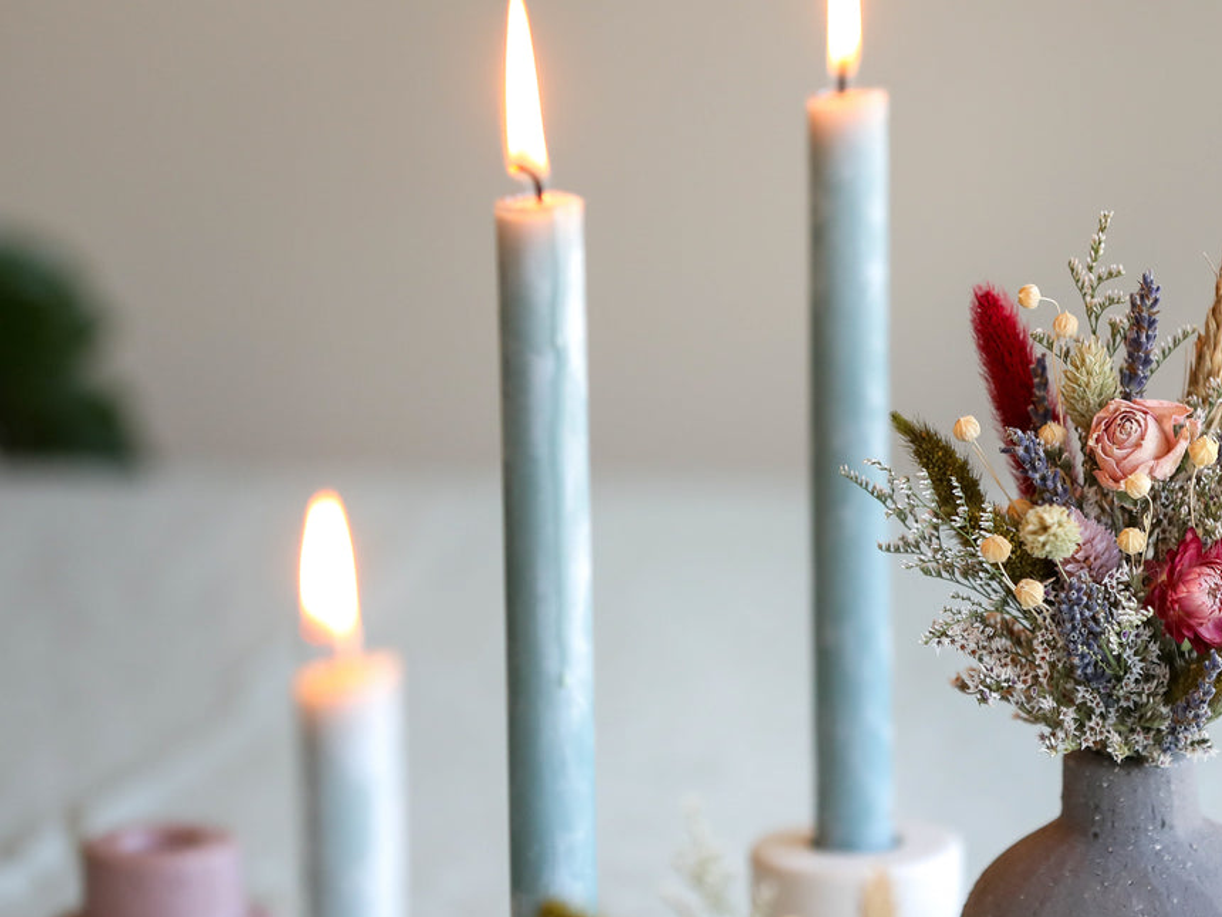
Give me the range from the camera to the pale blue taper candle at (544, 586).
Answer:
83.9 centimeters
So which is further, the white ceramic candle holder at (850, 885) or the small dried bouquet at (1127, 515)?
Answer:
The white ceramic candle holder
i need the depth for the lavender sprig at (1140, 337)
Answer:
83.9 centimeters
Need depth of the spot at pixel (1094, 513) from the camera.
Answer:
84.4 centimeters
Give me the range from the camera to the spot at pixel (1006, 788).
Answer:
145.0 centimeters
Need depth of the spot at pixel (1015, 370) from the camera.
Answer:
84.6 centimeters
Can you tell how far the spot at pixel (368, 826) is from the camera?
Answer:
67.1 centimeters
